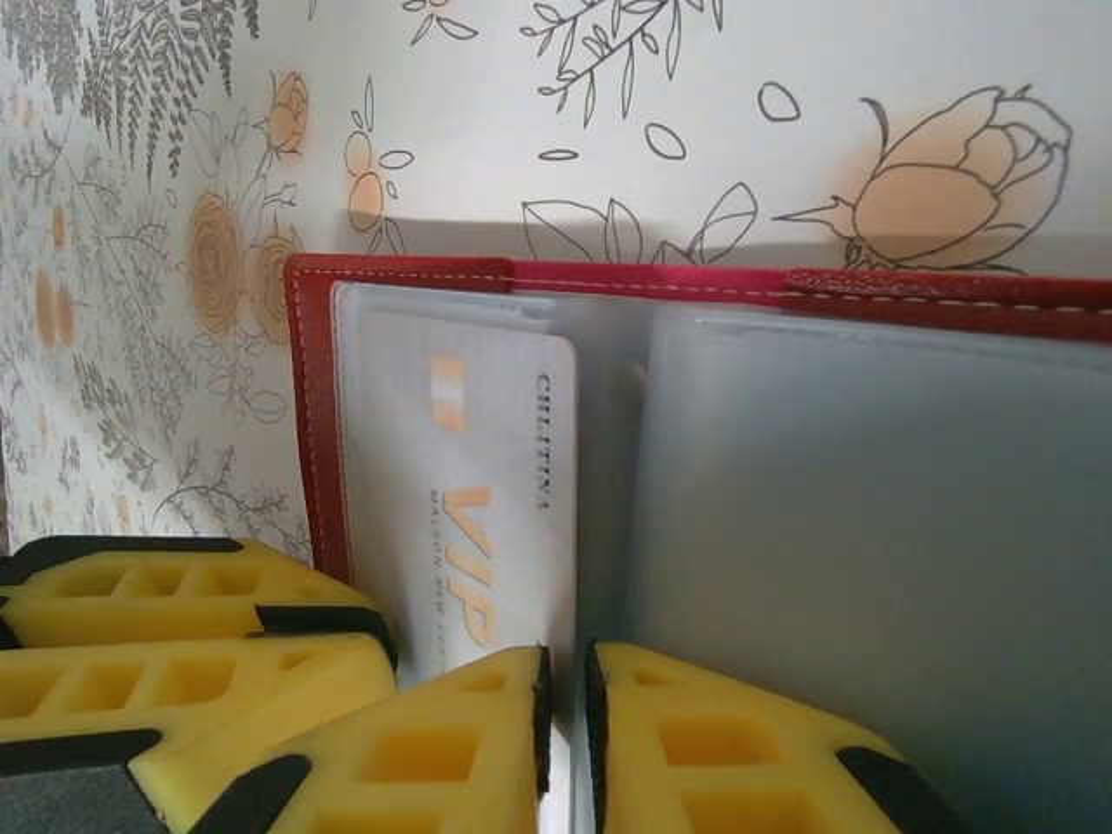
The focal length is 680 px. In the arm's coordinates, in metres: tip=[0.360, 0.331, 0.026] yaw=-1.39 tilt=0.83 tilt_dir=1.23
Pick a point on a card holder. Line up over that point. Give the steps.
Card holder: pixel (847, 473)
Going straight down, the gripper lands at: (569, 675)
Offset right in the image ≈ 0.037 m
Offset up in the image ≈ 0.030 m
Image right, in the arm's axes = (cos(yaw), sin(yaw)) = (cos(-1.39), sin(-1.39)) = (0.180, -0.984)
Image up, in the arm's axes = (-sin(yaw), cos(yaw)) = (0.984, 0.180)
Move = offset right · image right + offset up · image up = 0.037 · (0.180, -0.984) + 0.030 · (0.984, 0.180) = (0.036, -0.031) m
Goal = tip + move = (0.360, 0.331) + (0.036, -0.031) = (0.396, 0.300) m
Distance to move = √(0.036² + (-0.031)²) = 0.048 m
Lined up before the move (within 0.02 m)? 0.048 ≥ 0.02, so no
